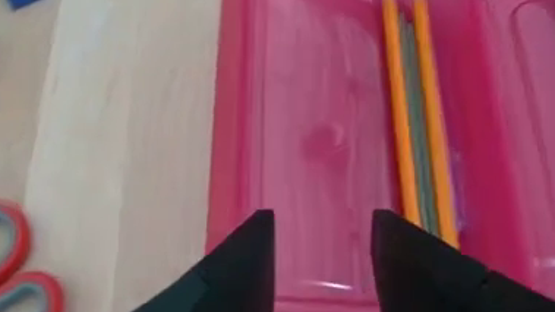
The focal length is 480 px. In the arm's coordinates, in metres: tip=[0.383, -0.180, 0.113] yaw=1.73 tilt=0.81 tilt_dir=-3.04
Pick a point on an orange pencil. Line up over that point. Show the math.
Orange pencil: at (422, 10)
Spot straight below the gripper: (284, 299)
Offset right in the picture ≈ 0.076 m
Offset up in the picture ≈ 0.151 m
Picture right, in the arm's axes = (cos(yaw), sin(yaw)) = (cos(1.73), sin(1.73)) = (-0.159, 0.987)
Picture up, in the arm's axes = (-sin(yaw), cos(yaw)) = (-0.987, -0.159)
Move = offset right × picture right + offset up × picture up = 0.076 × (-0.159, 0.987) + 0.151 × (-0.987, -0.159) = (-0.161, 0.051) m
Goal = tip + move = (0.383, -0.180) + (-0.161, 0.051) = (0.222, -0.129) m
Distance to move = √((-0.161)² + 0.051²) = 0.169 m
Lined up already (within 0.02 m)? 0.169 ≥ 0.02, so no
